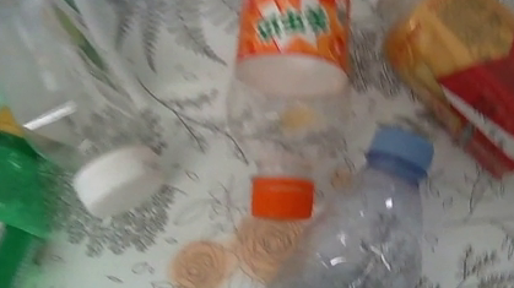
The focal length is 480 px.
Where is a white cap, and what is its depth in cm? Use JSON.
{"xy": [118, 180], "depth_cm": 22.2}
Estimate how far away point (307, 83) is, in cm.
22.3
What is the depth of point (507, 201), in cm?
25.6
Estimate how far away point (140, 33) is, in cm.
29.3
